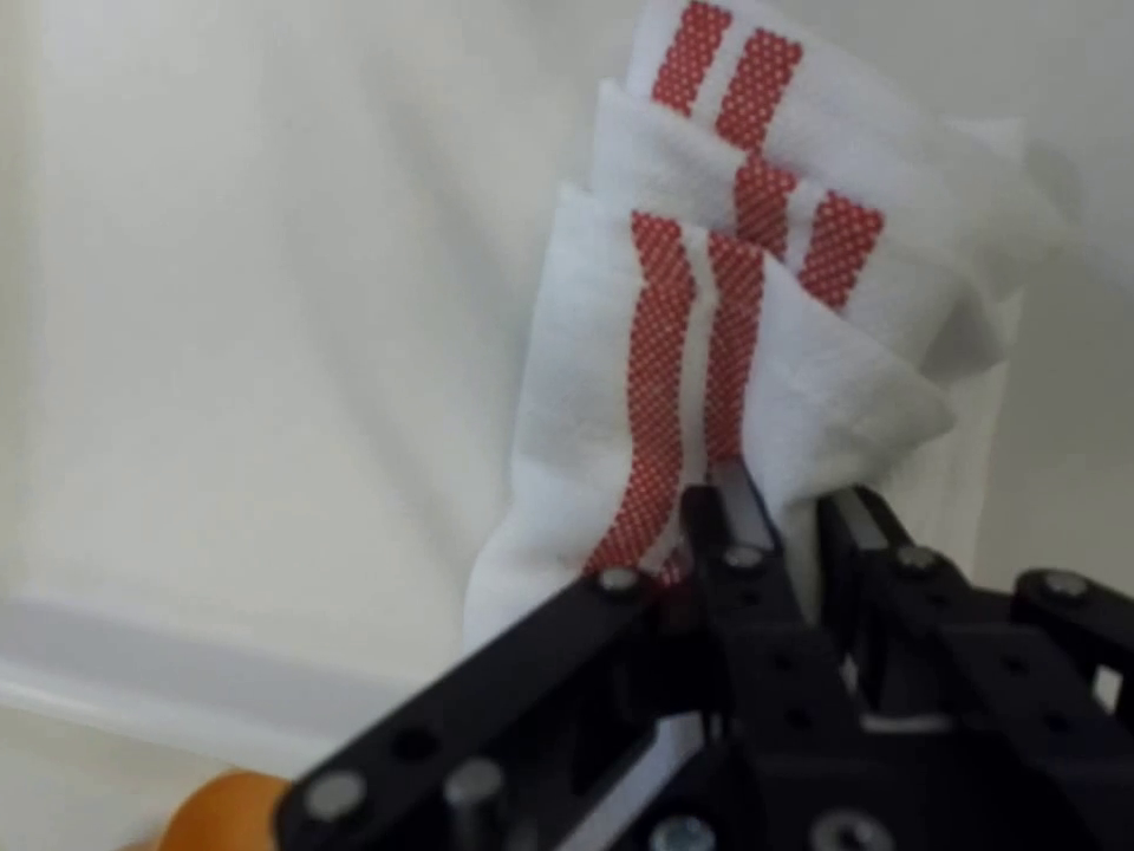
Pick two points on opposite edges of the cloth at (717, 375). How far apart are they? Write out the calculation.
True size ≈ 7.2 cm
Opposite edges: (538, 292), (900, 461)
Size in pixels = √((900 - 538)² + (461 - 292)²) = 400 px
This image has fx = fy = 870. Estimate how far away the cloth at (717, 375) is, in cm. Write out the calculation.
Distance from the camera = focal length · true size / size in pixels = 870 · 7.2 / 400 = 15.7 cm
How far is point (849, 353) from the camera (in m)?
0.141
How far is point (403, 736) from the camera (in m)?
0.090
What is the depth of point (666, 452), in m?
0.161
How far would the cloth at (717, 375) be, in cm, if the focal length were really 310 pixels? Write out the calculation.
Distance from the camera = focal length · true size / size in pixels = 310 · 7.2 / 400 = 5.6 cm
